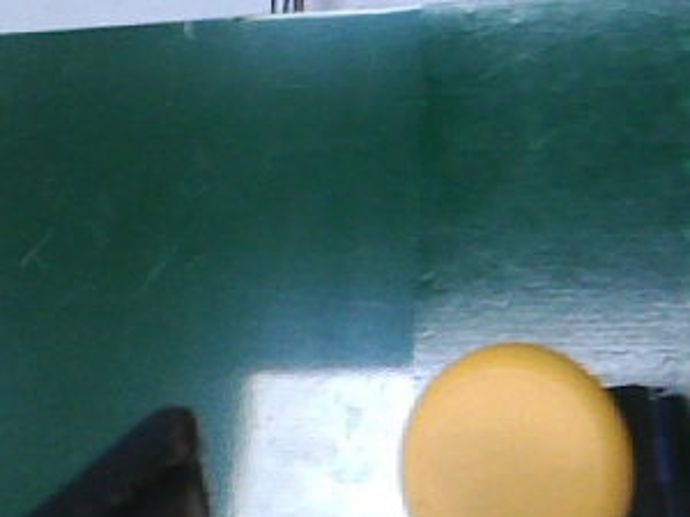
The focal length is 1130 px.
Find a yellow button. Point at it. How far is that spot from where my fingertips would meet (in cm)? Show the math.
Where the fingertips would meet: pixel (537, 481), depth ≈ 11.7 cm
Yellow button: pixel (518, 449), depth ≈ 18.2 cm
Forward = object depth − fingertip depth = 18.2 − 11.7 = 6.5 cm
Right of the fingertips ≈ -0.1 cm
Down from the fingertips ≈ 1.3 cm
Straight-line distance = √(forward² + right² + down²) = √(6.5² + (-0.1)² + 1.3²) = 6.6 cm
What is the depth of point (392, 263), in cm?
26.7
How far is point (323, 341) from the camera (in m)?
0.267
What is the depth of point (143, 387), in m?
0.276
